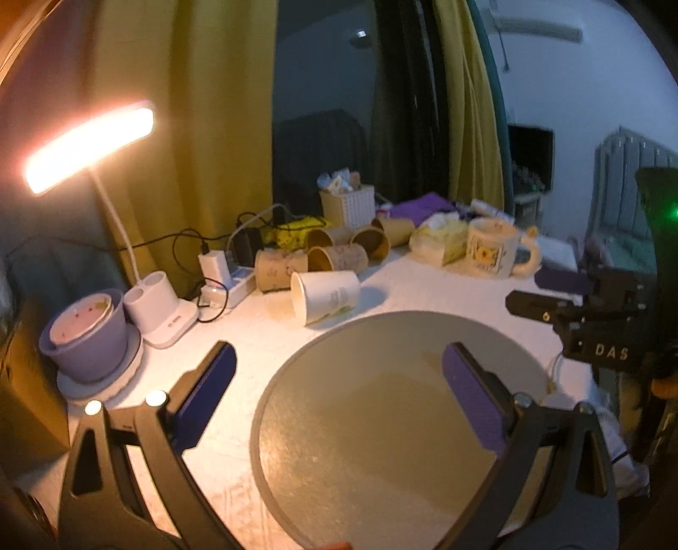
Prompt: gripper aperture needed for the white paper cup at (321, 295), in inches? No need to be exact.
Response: 2 in

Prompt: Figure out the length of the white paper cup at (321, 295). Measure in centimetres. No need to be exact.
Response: 9 cm

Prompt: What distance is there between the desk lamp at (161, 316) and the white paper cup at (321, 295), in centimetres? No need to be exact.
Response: 26 cm

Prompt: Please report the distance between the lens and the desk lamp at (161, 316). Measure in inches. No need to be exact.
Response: 13 in

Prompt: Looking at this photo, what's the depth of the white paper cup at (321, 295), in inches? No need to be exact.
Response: 13 in

